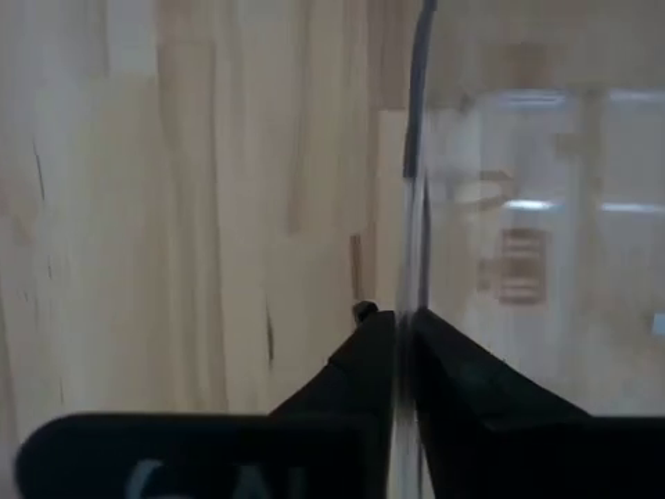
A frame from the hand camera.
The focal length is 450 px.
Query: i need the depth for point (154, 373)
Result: Roughly 0.22 metres.
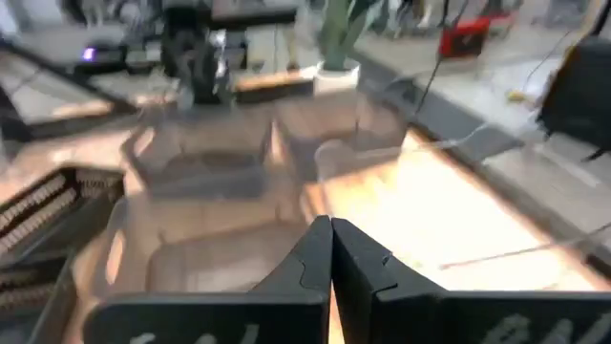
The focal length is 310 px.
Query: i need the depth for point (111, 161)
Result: Roughly 0.53 metres.
